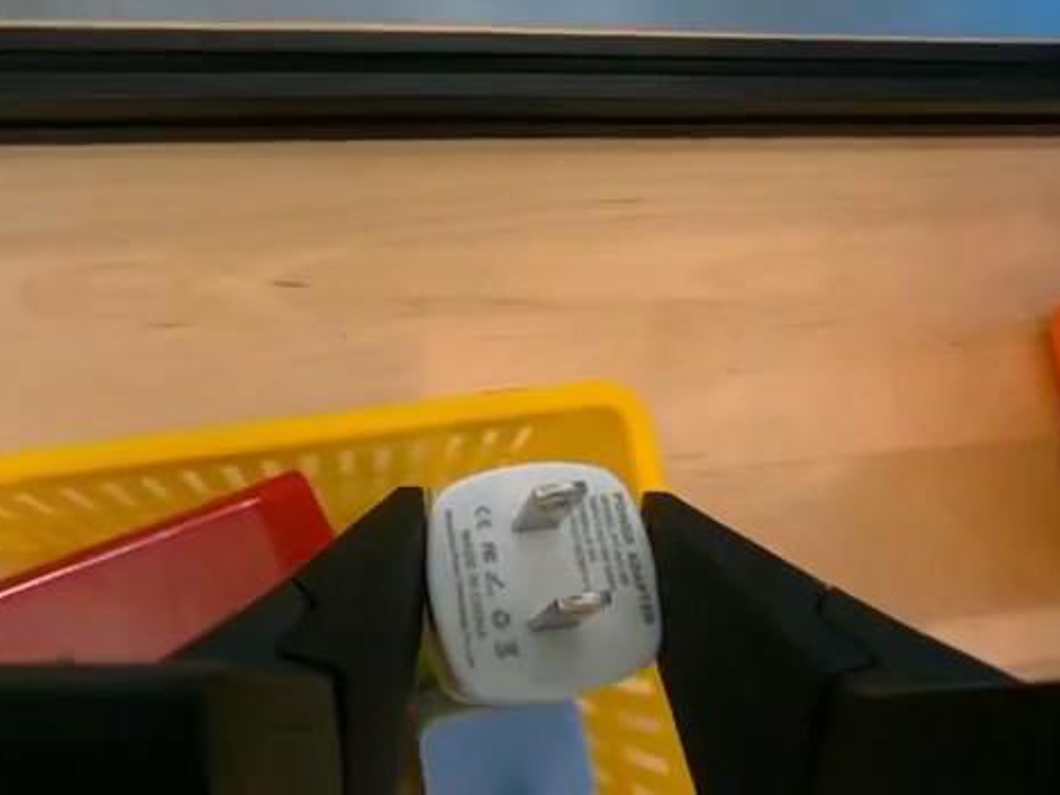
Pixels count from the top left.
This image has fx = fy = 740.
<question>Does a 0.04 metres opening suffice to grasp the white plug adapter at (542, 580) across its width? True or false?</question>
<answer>True.</answer>
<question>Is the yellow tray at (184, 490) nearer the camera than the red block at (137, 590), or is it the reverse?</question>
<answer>It's the red block.</answer>
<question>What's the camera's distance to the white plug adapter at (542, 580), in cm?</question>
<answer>Approximately 8.9 centimetres.</answer>
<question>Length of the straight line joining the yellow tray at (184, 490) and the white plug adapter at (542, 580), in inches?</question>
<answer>Somewhere around 2.8 inches.</answer>
